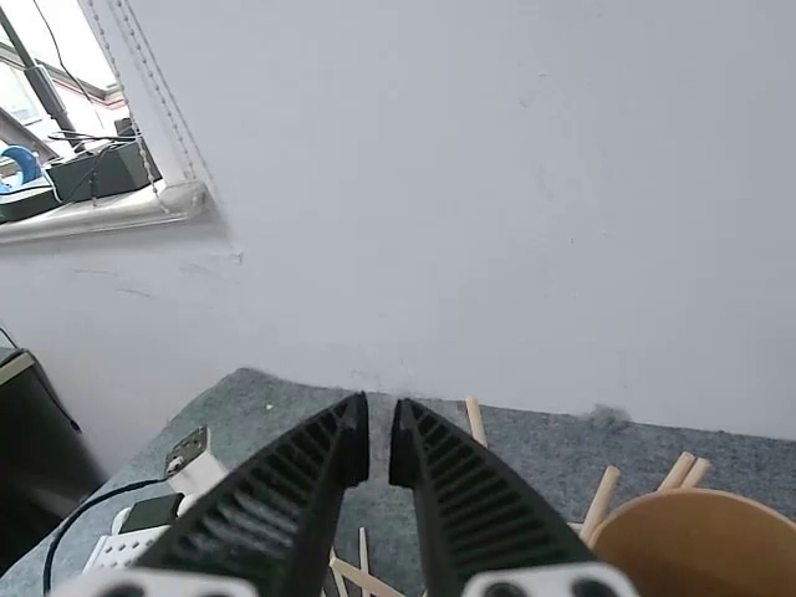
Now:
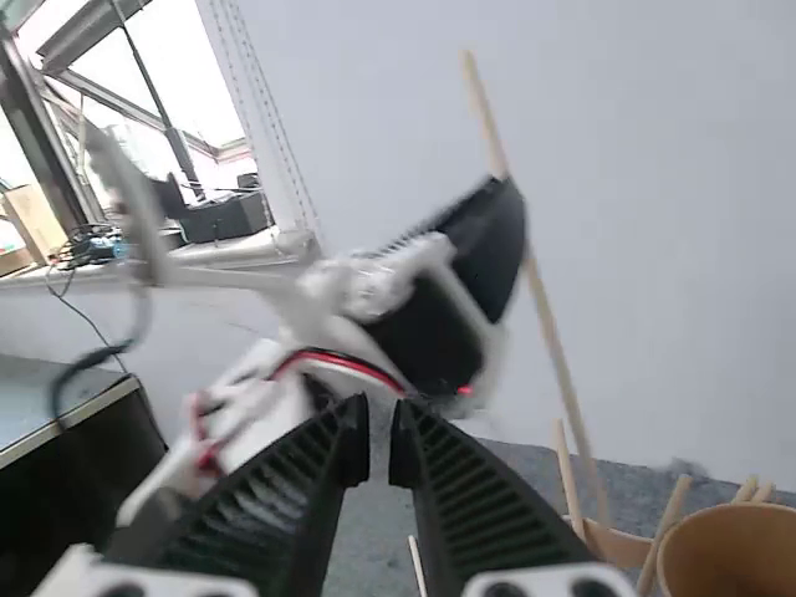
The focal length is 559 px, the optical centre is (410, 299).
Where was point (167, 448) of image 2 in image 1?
[76, 426]
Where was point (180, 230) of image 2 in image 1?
[52, 188]
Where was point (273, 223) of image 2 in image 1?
[156, 176]
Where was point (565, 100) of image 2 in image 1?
[474, 27]
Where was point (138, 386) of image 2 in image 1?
[33, 362]
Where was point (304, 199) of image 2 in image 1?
[189, 147]
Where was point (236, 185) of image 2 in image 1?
[115, 133]
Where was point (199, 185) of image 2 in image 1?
[76, 135]
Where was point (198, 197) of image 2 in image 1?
[74, 148]
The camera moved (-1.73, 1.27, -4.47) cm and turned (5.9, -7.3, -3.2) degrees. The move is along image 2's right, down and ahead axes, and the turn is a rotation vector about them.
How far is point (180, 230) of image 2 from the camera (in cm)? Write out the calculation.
In image 1: (52, 188)
Lens distortion: small
Corrected for the turn = (52, 188) rotated by (-5.9, 7.3, 3.2) degrees = (154, 236)
Shift in x = 154 − 180 = -26 px
Pixels from centre = 154 − 410 = -256 px
Depth = (focal length × move right − pixels from centre × move ahead) ÷ shift = (559 × (-1.73) − (-256) × (-4.47)) ÷ (-26) = (-967.07 − 1144.32) ÷ (-26) = -2111.39 ÷ (-26) = 81.2 cm
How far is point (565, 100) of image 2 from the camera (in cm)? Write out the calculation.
In image 1: (474, 27)
Lens distortion: small
Corrected for the turn = (474, 27) rotated by (-5.9, 7.3, 3.2) degrees = (557, 95)
Shift in x = 557 − 565 = -8 px, too small to triangulate
Depth by eye ≈ 43.1 cm
